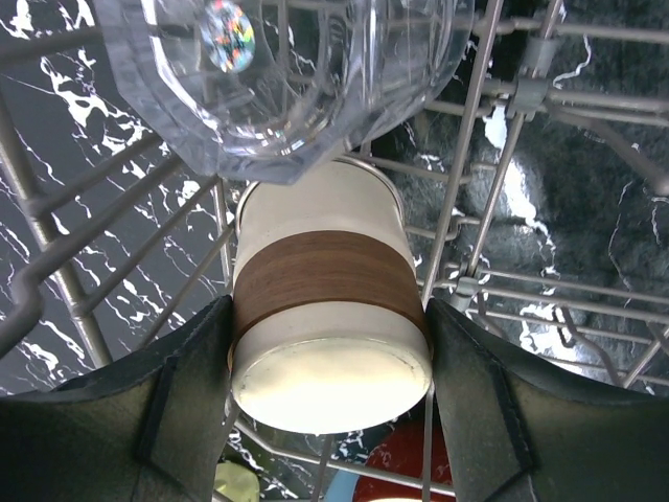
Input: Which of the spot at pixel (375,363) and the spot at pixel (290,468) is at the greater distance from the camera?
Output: The spot at pixel (290,468).
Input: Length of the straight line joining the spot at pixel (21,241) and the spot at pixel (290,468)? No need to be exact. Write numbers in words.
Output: Fourteen inches.
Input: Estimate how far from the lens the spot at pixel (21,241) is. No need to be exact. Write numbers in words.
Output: Thirteen inches.
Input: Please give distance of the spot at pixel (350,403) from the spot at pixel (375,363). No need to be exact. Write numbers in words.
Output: One inch.
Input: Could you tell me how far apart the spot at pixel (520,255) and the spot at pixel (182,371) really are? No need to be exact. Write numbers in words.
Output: Eight inches.
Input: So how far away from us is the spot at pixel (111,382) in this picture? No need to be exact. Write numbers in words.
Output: Three inches.
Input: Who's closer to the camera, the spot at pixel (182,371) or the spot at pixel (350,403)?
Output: The spot at pixel (182,371).
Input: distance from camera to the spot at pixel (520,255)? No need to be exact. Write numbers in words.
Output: Ten inches.
